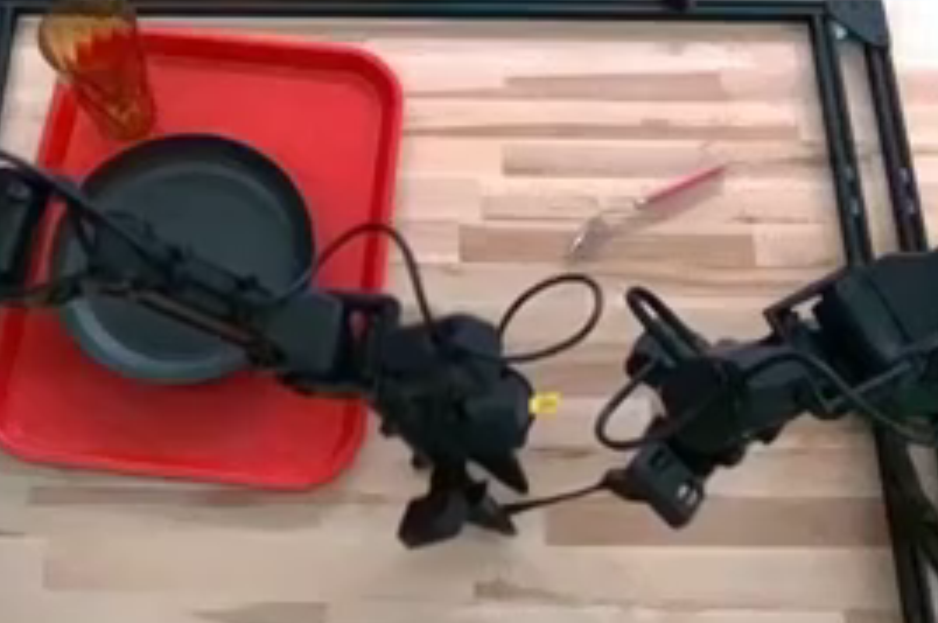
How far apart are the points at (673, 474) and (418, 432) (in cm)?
20.5
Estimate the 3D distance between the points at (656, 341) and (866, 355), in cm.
16.0
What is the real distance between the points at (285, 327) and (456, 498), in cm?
19.2
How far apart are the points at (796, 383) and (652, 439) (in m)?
0.12
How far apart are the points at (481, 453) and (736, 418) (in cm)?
30.6
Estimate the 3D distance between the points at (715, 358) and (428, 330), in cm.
20.3
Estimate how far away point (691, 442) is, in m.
0.81
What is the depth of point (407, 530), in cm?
85.8
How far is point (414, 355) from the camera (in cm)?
81.8
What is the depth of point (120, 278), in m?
0.71
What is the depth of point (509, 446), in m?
0.86
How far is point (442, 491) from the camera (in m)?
0.86
